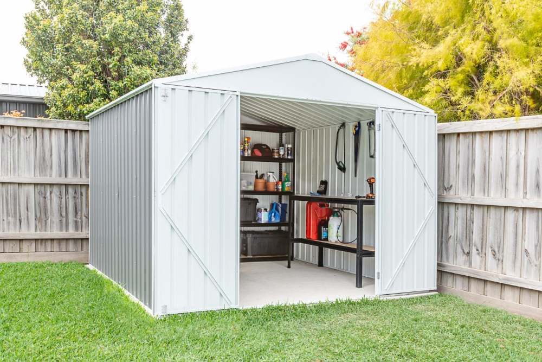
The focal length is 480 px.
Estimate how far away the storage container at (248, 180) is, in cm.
780.9
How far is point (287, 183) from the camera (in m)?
7.918
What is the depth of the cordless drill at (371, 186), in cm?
628.5
